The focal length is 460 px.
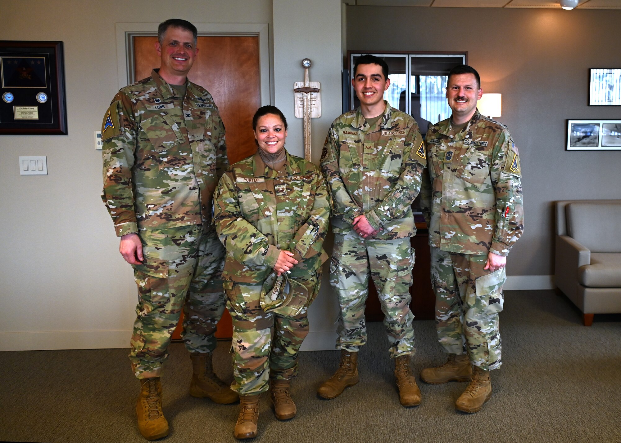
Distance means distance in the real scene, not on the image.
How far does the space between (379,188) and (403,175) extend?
0.14 metres

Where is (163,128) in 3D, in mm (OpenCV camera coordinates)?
(-698, -443, 2184)

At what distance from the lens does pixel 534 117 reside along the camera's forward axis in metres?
4.28

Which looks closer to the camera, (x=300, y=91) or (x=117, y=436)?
(x=117, y=436)

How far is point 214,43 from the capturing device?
3.10 metres

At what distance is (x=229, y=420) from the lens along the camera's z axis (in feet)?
7.60

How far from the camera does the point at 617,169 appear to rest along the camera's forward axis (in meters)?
4.30

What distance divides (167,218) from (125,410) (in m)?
1.07

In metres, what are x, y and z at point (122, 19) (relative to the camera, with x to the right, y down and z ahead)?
(-1.22, -1.31, 2.98)

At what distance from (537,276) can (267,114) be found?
340 cm

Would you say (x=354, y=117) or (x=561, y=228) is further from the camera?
(x=561, y=228)

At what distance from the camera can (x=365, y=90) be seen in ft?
7.80

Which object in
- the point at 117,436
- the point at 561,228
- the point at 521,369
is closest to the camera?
the point at 117,436

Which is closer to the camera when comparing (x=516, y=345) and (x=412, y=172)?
(x=412, y=172)

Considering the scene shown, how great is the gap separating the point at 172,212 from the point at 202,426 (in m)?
1.06

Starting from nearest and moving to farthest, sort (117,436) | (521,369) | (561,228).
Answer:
(117,436)
(521,369)
(561,228)

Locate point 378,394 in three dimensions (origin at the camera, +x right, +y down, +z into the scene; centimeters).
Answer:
(37, 95, 252)

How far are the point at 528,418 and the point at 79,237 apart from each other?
2.90 metres

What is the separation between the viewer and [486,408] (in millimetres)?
2369

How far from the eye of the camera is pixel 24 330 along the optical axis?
316cm

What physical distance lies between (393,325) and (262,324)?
740 mm

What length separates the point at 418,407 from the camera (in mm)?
2389

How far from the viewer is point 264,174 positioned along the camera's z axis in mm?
2209
